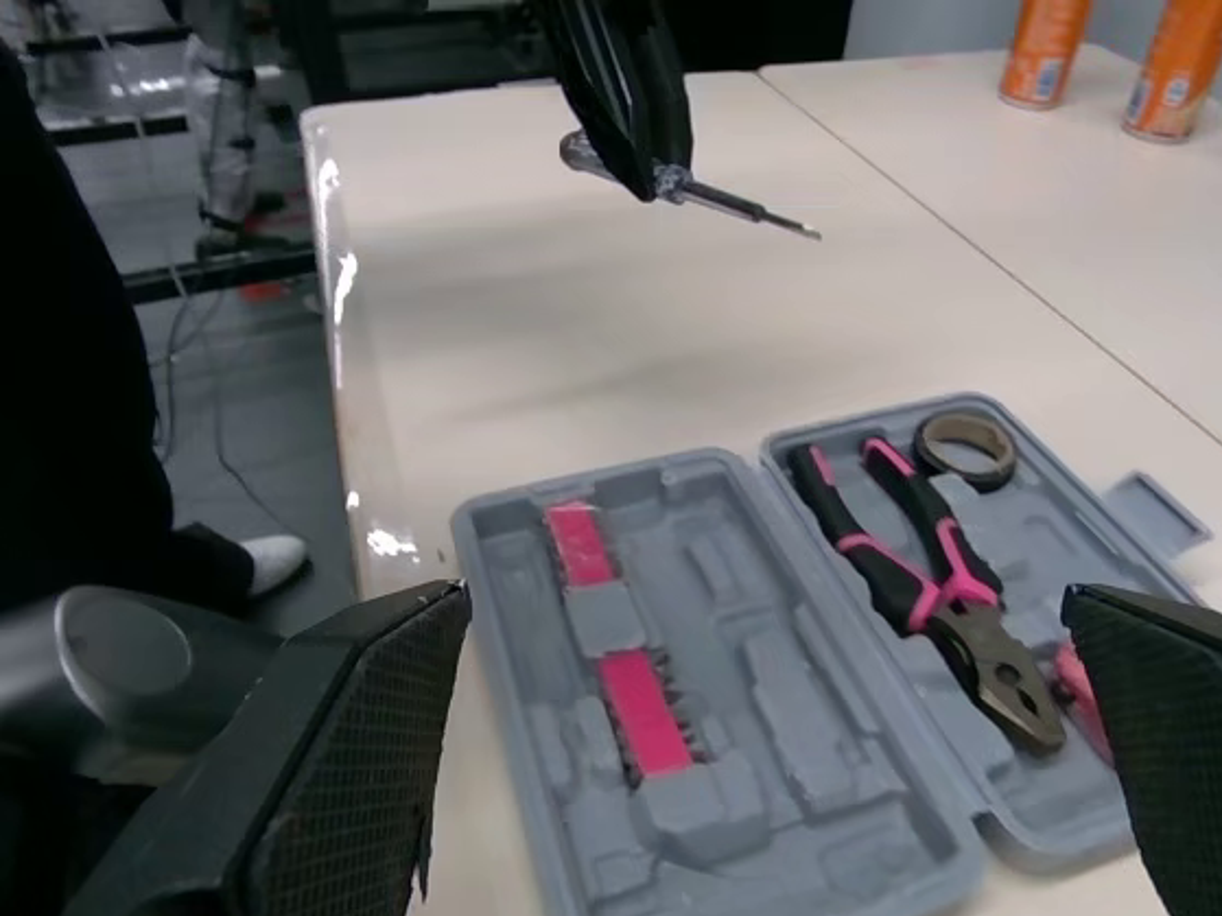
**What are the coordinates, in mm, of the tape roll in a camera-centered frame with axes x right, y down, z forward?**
(112, -37, 382)

